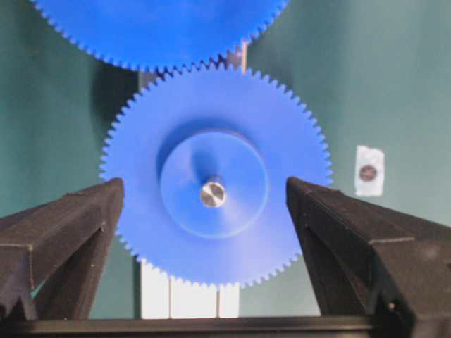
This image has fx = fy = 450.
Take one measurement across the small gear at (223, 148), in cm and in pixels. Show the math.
True size ≈ 11.8 cm
Endpoints: (169, 274), (256, 73)
Apparent size = sqrt((256 - 169)^2 + (274 - 73)^2) = 219 px
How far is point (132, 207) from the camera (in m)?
0.242
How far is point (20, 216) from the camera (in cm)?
11.8
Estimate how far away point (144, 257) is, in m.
0.248
